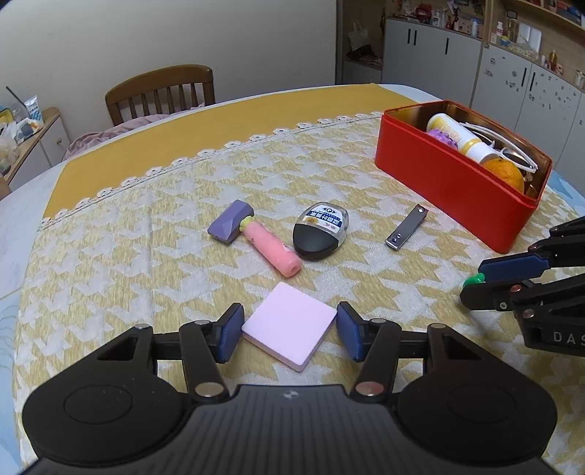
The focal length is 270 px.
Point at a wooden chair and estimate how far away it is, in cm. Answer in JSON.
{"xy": [159, 81], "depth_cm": 79.3}
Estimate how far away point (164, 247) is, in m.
0.21
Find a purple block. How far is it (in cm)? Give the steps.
Position in the image: (230, 227)
Edges: (216, 240), (246, 203)
Apparent span = √((246 − 216)² + (240 − 203)²) = 48 px
Physical span ≈ 4.0 cm
Distance = focal length × physical span / apparent span = 270 × 4.0 / 48 = 22.5 cm
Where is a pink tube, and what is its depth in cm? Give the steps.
Position in the image: (272, 249)
Edges: (261, 254), (278, 238)
Apparent span = √((278 − 261)² + (254 − 238)²) = 23 px
Physical span ≈ 1.7 cm
Distance = focal length × physical span / apparent span = 270 × 1.7 / 23 = 20.0 cm
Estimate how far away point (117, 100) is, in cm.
78.2
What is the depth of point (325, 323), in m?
0.15
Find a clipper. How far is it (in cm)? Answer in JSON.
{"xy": [406, 232], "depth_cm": 21.1}
